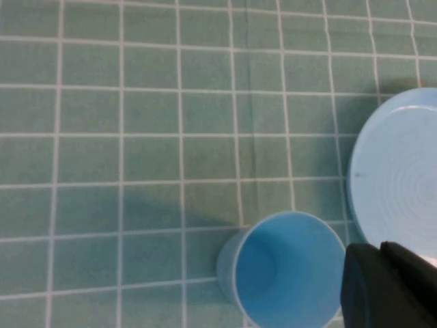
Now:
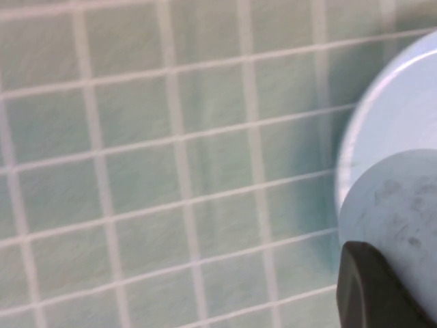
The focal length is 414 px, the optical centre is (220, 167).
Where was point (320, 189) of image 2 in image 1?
[334, 189]
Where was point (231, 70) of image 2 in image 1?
[274, 99]
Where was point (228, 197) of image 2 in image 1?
[268, 184]
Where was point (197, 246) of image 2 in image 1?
[244, 217]
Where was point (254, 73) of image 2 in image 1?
[289, 103]
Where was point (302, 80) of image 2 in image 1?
[320, 113]
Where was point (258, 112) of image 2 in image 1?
[289, 128]
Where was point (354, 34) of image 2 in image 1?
[354, 89]
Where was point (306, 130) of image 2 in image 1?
[324, 146]
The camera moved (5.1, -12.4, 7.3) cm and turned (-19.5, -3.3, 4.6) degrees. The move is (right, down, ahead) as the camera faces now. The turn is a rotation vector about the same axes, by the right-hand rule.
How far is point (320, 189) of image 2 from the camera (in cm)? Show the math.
In image 1: (334, 189)
Lens distortion: small
Without the rotation = (334, 189) rotated by (19.5, 3.3, -4.6) degrees = (362, 33)
Parallax in y = 33 - 189 = -156 px
Pixels from centre = 33 - 167 = -134 px
Depth = (focal length * move down - pixels from centre * move ahead) / parallax = (414 * (-12.4) - (-134) * 7.3) / (-156) = (-5133.6 - (-978.2)) / (-156) = -4155.4 / (-156) = 26.6 cm
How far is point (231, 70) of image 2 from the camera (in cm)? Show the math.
In image 1: (274, 99)
Lens distortion: small
Without the rotation = (274, 99) rotated by (19.5, 3.3, -4.6) degrees = (295, -68)
Parallax in y = -68 - 70 = -138 px
Pixels from centre = -68 - 167 = -235 px
Depth = (focal length * move down - pixels from centre * move ahead) / parallax = (414 * (-12.4) - (-235) * 7.3) / (-138) = (-5133.6 - (-1715.5)) / (-138) = -3418.1 / (-138) = 24.8 cm
